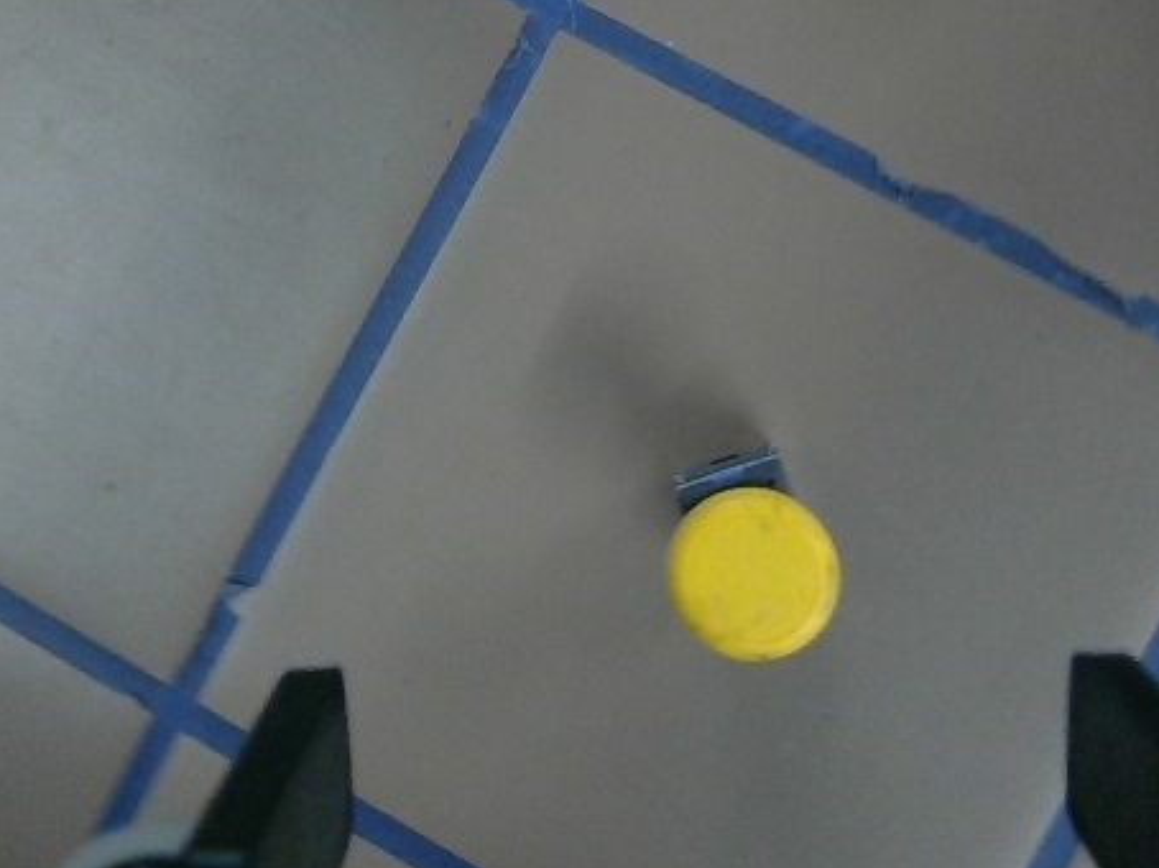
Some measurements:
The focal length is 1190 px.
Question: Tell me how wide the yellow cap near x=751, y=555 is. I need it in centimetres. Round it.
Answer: 4 centimetres

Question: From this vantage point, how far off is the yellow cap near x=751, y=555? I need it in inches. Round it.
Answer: 10 inches

